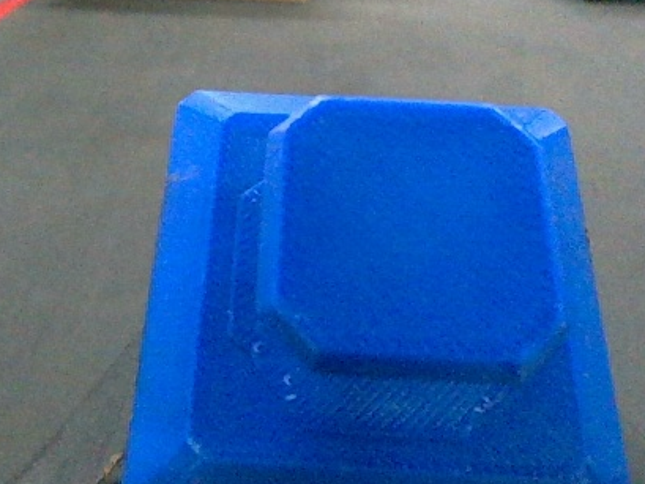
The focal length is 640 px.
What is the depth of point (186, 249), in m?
0.065
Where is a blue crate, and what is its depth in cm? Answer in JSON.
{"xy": [306, 380], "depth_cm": 6.1}
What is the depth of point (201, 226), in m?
0.066
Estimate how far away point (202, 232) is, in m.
0.066
